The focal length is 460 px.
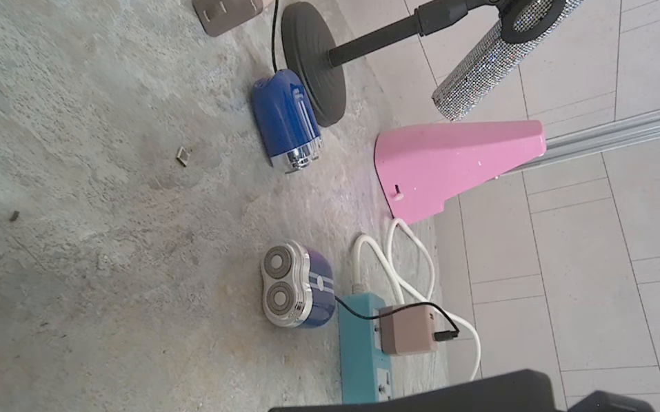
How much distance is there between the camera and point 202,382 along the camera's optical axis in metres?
0.22

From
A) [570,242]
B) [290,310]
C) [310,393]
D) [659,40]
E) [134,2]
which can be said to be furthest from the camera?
[570,242]

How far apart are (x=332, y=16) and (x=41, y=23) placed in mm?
424

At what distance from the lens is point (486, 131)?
0.58 meters

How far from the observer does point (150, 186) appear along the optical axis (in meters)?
0.22

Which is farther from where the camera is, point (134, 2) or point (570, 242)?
point (570, 242)

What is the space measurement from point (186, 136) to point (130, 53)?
4.7 cm

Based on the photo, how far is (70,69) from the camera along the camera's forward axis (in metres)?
0.19

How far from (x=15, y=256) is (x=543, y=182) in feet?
3.10

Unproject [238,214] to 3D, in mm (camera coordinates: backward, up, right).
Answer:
(-279, -6, -56)

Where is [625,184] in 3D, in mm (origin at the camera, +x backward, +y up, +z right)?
(-871, 31, 524)

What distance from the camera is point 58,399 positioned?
15.7 centimetres

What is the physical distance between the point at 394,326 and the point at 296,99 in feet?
0.68

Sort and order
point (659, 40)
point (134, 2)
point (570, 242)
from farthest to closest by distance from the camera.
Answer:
point (570, 242) > point (659, 40) > point (134, 2)

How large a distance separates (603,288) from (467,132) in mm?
427

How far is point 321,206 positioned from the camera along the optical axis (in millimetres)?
395

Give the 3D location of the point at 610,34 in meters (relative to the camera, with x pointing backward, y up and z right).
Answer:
(-0.715, 0.229, 0.402)

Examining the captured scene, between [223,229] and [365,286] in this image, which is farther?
[365,286]

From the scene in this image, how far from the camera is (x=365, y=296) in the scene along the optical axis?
1.366 ft

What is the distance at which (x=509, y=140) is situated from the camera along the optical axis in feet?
1.87

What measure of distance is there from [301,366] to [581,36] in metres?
0.65

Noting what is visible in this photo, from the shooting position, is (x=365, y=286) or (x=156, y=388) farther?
(x=365, y=286)

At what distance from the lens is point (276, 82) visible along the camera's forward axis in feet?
1.05
